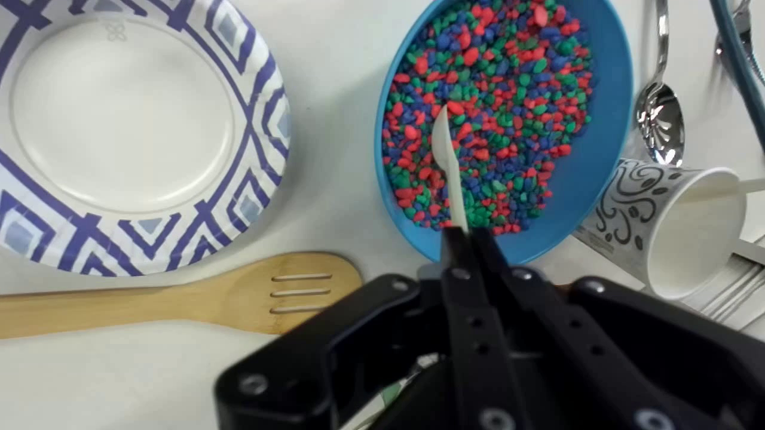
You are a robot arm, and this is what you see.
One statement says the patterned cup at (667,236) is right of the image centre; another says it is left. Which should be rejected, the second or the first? the second
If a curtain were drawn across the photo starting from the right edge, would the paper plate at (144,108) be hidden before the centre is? no
